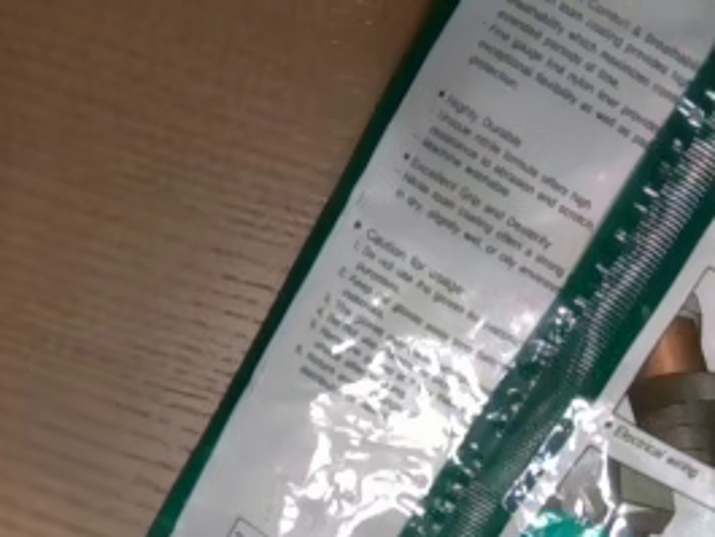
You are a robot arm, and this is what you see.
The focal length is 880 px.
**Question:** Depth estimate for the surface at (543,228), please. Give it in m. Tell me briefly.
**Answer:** The surface at (543,228) sits about 0.190 m away.

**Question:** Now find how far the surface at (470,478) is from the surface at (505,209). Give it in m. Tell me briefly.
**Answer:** Around 0.066 m.

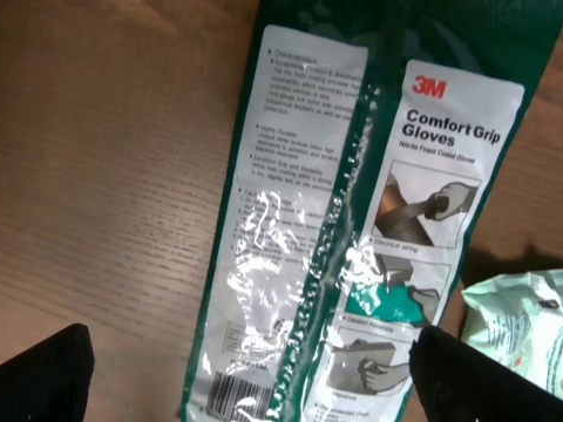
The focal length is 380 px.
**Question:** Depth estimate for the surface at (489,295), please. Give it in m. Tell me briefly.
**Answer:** The surface at (489,295) sits about 0.213 m away.

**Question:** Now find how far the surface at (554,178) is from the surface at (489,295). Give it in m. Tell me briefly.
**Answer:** Around 0.071 m.

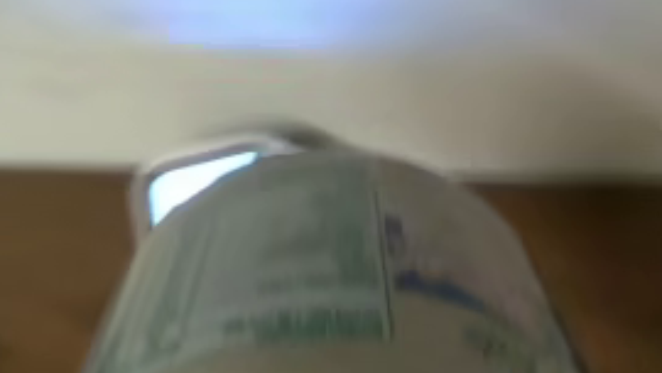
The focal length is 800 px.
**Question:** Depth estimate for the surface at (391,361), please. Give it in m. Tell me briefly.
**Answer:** The surface at (391,361) sits about 0.068 m away.

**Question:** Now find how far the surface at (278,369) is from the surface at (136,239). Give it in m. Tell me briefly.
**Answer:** Around 0.468 m.

